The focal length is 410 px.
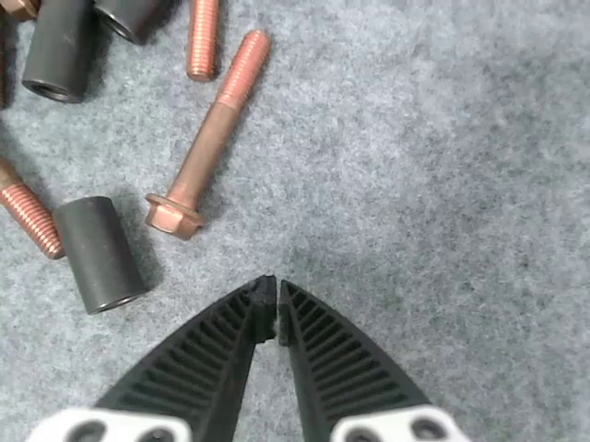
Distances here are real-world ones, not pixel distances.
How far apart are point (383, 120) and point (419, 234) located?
0.042 metres

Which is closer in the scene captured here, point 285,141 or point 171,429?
point 171,429

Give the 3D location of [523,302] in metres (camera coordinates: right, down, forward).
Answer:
(0.072, 0.027, 0.137)

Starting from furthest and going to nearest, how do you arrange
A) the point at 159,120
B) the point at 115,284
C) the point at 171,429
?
the point at 159,120 → the point at 115,284 → the point at 171,429

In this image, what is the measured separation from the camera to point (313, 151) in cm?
14.5

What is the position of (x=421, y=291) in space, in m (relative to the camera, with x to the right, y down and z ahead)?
(0.039, 0.023, 0.139)

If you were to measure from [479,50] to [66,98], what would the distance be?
5.80 inches

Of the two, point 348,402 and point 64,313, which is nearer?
point 348,402

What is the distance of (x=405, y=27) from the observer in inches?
5.85

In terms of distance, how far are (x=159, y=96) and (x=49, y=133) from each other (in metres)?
0.042

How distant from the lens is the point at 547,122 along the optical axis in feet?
0.470

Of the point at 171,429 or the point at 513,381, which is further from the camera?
the point at 513,381

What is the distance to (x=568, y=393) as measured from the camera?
0.134m

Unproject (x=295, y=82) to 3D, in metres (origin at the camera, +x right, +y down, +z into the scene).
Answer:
(-0.003, -0.049, 0.148)

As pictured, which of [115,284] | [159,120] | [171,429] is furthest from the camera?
[159,120]

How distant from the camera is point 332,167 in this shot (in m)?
0.144

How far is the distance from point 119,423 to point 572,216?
14.4 cm

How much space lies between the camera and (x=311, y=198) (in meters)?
0.143

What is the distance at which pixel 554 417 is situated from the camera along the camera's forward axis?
0.133m

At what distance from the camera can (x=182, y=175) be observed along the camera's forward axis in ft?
0.439

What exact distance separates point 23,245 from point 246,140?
8.6 cm

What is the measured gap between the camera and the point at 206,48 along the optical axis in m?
0.142

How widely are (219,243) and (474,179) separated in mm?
90
